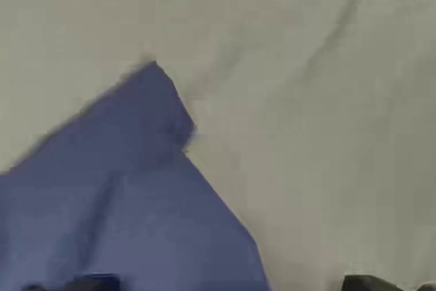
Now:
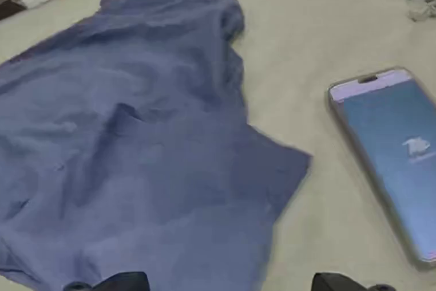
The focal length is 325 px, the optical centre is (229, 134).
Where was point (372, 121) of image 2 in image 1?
out of view
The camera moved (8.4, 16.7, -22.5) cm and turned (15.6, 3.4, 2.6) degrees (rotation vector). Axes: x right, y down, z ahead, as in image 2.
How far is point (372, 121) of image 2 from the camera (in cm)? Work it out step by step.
Same point in image 1: out of view, so can't triangulate
Estimated depth ≈ 21.0 cm
